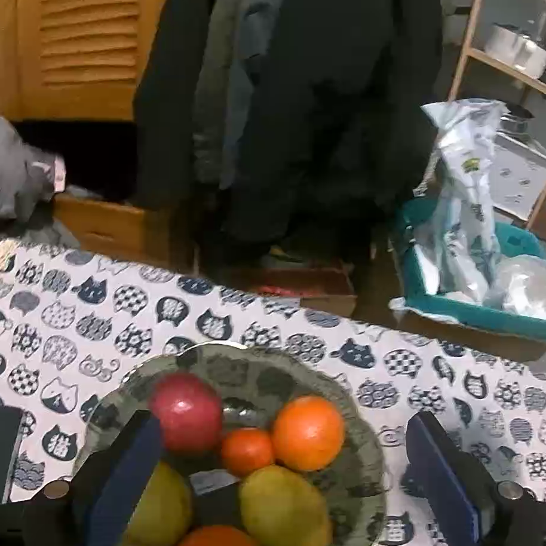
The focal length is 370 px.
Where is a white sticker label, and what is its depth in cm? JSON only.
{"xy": [206, 482], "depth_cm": 29.0}
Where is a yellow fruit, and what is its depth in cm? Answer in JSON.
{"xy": [282, 509], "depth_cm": 23.0}
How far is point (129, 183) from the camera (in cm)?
79.7
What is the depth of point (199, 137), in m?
0.506
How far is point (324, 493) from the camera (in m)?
0.295
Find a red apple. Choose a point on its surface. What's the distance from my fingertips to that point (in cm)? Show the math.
Where the fingertips would meet: pixel (281, 411), depth ~ 13.1 cm
Red apple: pixel (186, 407), depth ~ 26.4 cm
Ahead = object depth - fingertip depth = 26.4 - 13.1 = 13.3 cm
Right of the fingertips ~ -7.1 cm
Down from the fingertips ~ 3.4 cm
Total distance = sqrt(ahead**2 + right**2 + down**2) = sqrt(13.3**2 + (-7.1)**2 + 3.4**2) = 15.5 cm
